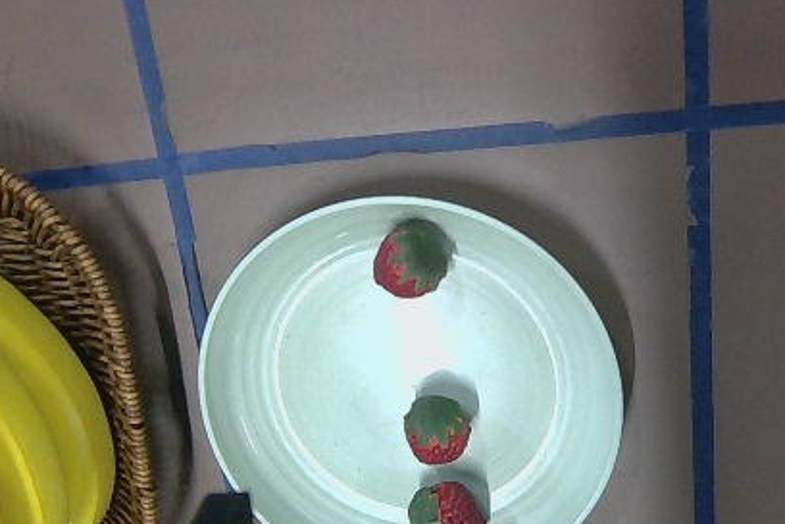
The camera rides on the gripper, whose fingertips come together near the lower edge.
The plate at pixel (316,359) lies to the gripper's left.
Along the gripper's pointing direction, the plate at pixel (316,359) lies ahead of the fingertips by 27.0 centimetres.
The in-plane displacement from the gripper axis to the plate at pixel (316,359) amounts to 8.6 centimetres to the left and 4.9 centimetres down.
